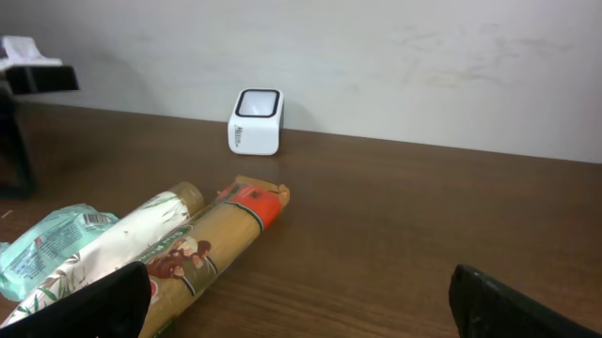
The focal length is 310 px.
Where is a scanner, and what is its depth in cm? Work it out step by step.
Pixel: (256, 123)
Endpoints: (229, 119), (281, 124)
Size in the image = sqrt((281 - 229)^2 + (124 - 119)^2) = 52 px
Physical size ≈ 9.7 cm
Depth = focal length * physical size / size in the image = 310 * 9.7 / 52 = 57.8 cm
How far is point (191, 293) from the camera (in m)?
0.274
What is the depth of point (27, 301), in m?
0.228
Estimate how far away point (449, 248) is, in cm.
36.1
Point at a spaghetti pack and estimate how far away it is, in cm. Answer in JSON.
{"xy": [217, 238], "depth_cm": 31.6}
